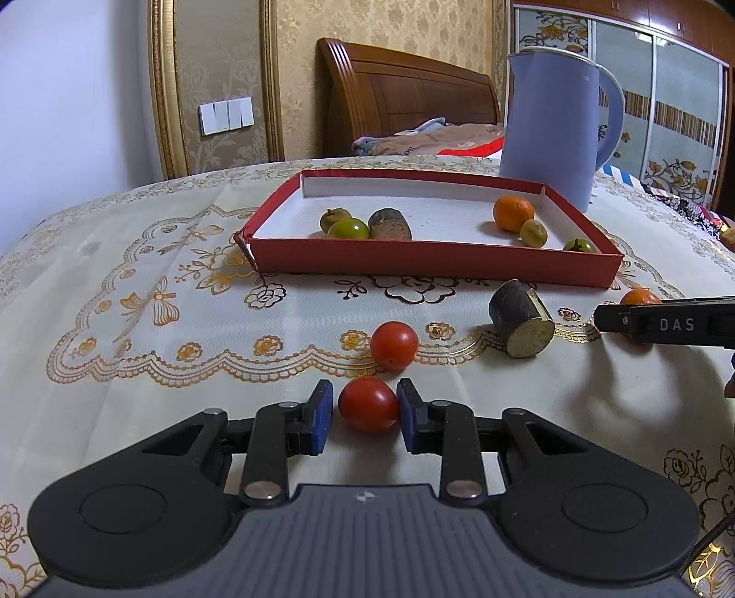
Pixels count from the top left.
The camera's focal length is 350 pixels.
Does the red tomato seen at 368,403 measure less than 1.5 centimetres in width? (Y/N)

N.

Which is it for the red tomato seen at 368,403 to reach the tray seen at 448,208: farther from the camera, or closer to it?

Farther.

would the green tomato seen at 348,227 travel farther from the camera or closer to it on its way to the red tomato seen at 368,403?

Closer.

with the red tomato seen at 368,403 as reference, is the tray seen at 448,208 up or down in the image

Up.

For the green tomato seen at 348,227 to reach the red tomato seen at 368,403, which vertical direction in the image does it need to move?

Down.

